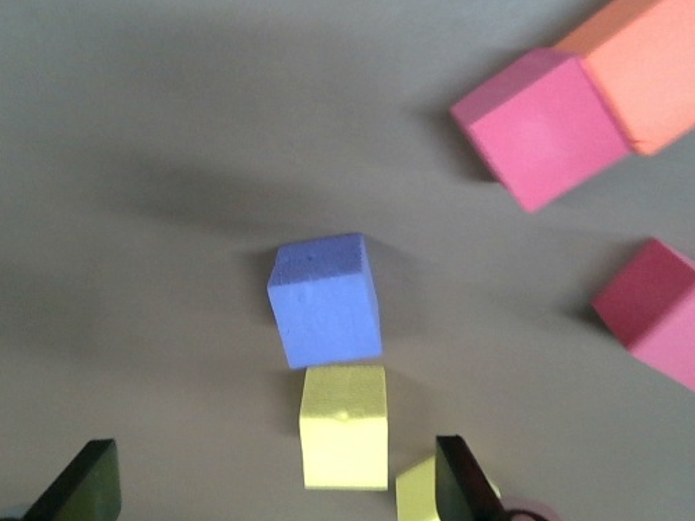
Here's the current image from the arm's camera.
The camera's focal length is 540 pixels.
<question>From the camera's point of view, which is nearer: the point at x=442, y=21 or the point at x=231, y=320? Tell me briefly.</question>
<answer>Should be the point at x=442, y=21.</answer>
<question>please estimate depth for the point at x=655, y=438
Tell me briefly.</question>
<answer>Somewhere near 43.2 centimeters.</answer>
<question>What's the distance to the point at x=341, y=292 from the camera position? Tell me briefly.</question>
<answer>Estimated at 31.6 centimeters.</answer>
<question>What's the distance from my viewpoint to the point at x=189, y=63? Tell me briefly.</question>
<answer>Roughly 32.0 centimeters.</answer>
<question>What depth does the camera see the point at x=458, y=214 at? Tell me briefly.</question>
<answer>It's roughly 35.9 centimeters from the lens.</answer>
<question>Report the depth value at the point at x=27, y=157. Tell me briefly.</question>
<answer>Somewhere near 34.6 centimeters.</answer>
